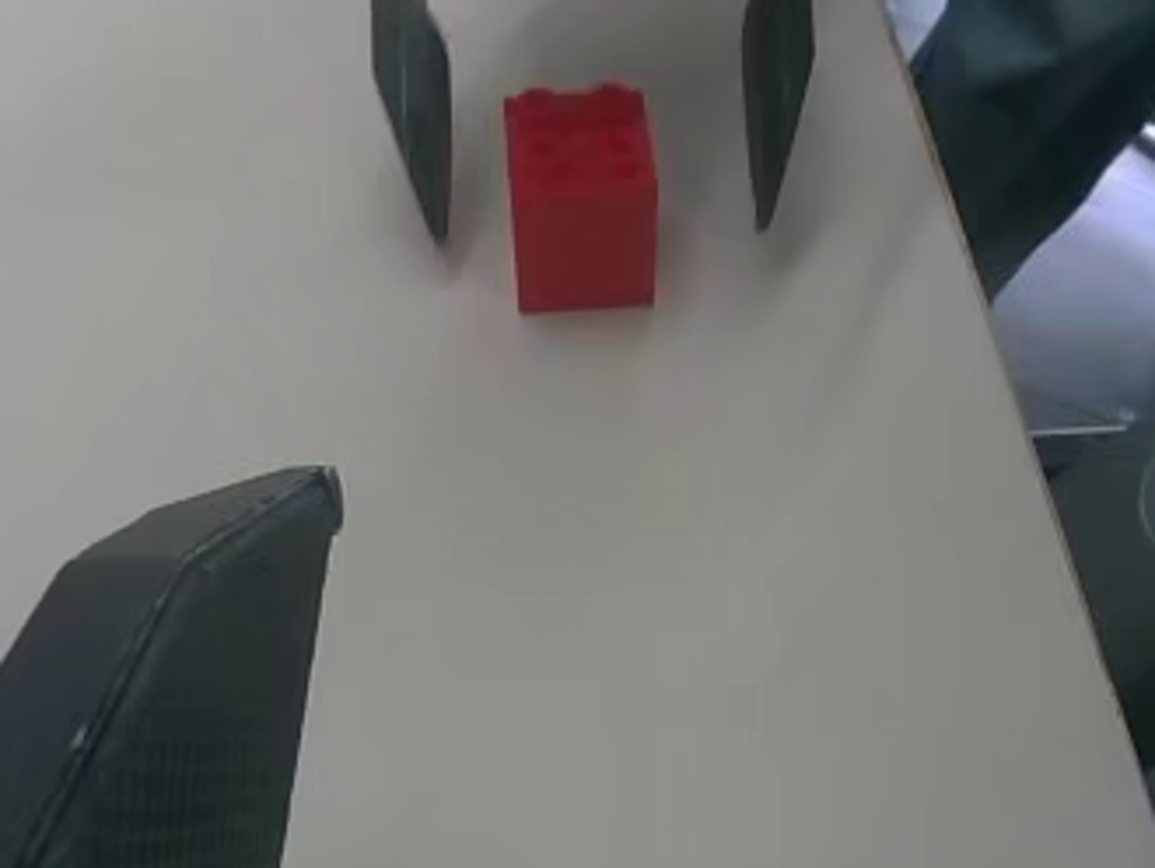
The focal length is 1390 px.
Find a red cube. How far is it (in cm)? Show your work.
Position in the image: (582, 173)
Edge pixels: (577, 95), (591, 308)
Size in the image = √((591 − 577)² + (308 − 95)²) = 213 px
Physical size ≈ 4.7 cm
Depth = focal length × physical size ÷ size in the image = 1390 × 4.7 ÷ 213 = 30.7 cm
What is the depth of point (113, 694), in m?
0.07
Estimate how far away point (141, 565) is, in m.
0.08
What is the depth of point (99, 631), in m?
0.07
